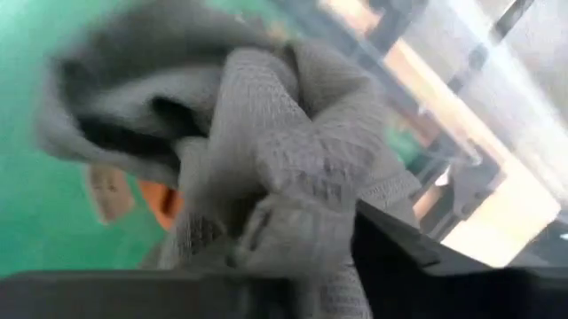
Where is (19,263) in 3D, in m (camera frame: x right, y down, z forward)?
(-0.218, 0.085, 0.235)

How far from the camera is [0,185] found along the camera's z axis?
21.6 centimetres

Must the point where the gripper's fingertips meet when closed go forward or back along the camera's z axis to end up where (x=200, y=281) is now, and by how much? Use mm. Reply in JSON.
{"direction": "back", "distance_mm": 73}

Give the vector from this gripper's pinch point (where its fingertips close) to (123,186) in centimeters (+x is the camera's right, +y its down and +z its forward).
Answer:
(-11.2, -0.2, 7.1)

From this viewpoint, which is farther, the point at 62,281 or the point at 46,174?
the point at 46,174

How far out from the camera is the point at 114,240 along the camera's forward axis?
0.241m

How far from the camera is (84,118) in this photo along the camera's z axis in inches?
4.14

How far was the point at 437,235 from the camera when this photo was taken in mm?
285

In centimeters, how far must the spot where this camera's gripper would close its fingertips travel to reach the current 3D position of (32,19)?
22.4

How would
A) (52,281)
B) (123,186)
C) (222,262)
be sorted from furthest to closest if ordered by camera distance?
(123,186), (222,262), (52,281)

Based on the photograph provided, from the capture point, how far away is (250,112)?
0.077 m

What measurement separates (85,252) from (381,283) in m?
0.257

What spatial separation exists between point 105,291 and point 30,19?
9.35 inches

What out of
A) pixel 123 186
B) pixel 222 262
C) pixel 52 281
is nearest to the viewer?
pixel 52 281

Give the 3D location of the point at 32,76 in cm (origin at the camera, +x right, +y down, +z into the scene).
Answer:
(-17.6, -5.8, 19.9)

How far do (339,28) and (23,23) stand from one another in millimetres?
215

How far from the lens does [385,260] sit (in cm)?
7.5

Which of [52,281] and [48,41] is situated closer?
[52,281]

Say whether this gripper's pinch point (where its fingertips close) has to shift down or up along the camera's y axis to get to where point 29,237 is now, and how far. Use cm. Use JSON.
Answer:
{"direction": "down", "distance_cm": 4.4}

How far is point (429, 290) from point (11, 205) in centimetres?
29.1

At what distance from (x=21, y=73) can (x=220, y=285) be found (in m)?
0.244

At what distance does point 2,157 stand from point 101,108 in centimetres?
17.7

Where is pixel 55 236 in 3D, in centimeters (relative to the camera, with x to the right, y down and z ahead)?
(-18.8, 6.2, 23.3)

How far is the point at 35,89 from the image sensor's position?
0.202 metres

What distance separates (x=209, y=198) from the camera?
0.082m

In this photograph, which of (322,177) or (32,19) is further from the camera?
(32,19)

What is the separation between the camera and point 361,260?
3.63 inches
